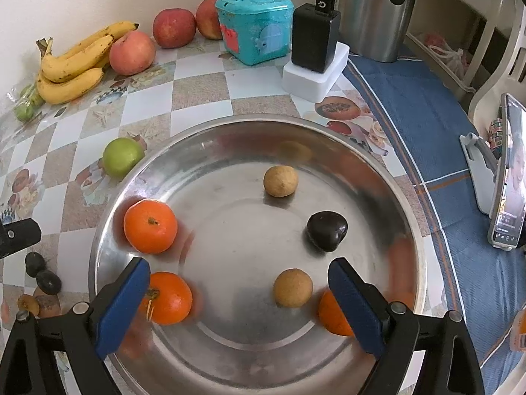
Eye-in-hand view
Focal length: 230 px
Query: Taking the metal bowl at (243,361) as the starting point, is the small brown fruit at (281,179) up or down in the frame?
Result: Up
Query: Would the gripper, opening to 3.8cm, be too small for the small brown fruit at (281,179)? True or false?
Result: False
